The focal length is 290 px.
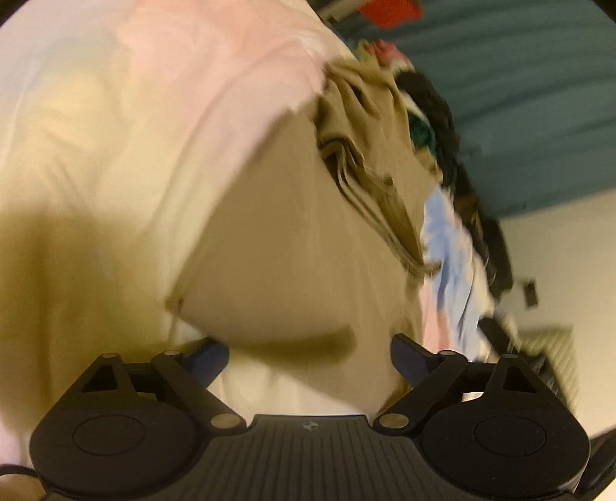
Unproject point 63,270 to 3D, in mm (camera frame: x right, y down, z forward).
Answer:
(-104, 1, 91)

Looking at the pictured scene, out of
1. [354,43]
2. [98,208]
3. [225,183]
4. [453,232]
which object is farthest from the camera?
[354,43]

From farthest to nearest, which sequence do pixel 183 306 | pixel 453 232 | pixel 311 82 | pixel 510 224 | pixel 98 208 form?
pixel 510 224 > pixel 453 232 > pixel 311 82 > pixel 183 306 > pixel 98 208

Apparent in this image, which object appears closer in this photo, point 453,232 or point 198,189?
point 198,189

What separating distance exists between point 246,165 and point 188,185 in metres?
0.048

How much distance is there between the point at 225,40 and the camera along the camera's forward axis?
180mm

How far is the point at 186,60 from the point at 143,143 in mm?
81

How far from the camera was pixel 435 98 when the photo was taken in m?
0.937

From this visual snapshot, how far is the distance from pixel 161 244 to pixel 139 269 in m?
0.019

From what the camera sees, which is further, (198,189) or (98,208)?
(198,189)

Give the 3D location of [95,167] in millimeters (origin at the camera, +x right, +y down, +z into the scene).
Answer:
(-103, -50, 107)

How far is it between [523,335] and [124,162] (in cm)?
179.1

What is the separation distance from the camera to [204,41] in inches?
6.40

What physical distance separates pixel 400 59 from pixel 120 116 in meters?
1.237

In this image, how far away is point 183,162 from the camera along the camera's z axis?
152mm

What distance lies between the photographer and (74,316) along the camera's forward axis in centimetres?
9.4

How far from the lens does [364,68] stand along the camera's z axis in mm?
296

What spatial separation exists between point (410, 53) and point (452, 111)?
41.2cm

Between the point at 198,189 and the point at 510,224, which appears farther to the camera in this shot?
the point at 510,224

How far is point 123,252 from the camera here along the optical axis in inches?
4.65

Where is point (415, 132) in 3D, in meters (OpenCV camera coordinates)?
(0.472, -0.562, 1.026)

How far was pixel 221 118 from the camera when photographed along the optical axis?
17.5 centimetres

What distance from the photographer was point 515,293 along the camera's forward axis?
1.431 m
